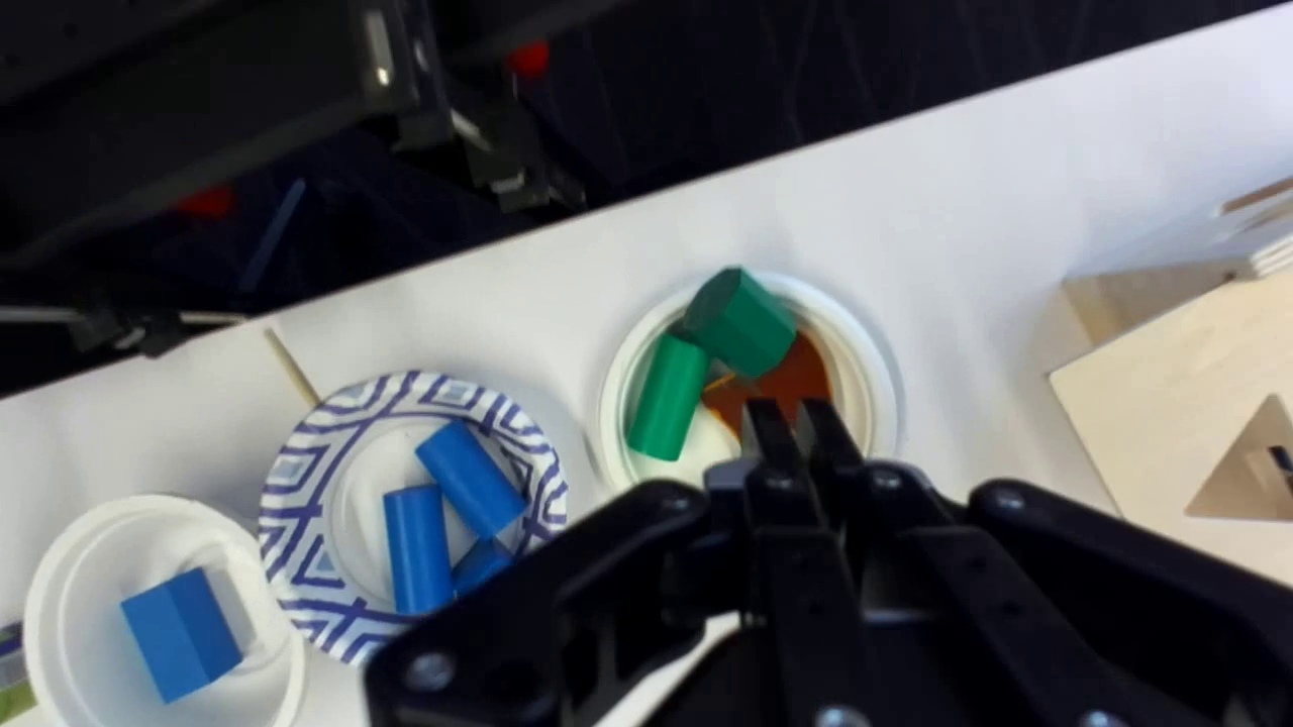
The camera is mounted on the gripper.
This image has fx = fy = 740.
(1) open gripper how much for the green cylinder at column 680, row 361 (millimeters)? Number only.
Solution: 28
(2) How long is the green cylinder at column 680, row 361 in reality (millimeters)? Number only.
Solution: 60
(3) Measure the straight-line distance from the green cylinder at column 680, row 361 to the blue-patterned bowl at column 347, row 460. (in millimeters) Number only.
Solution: 183
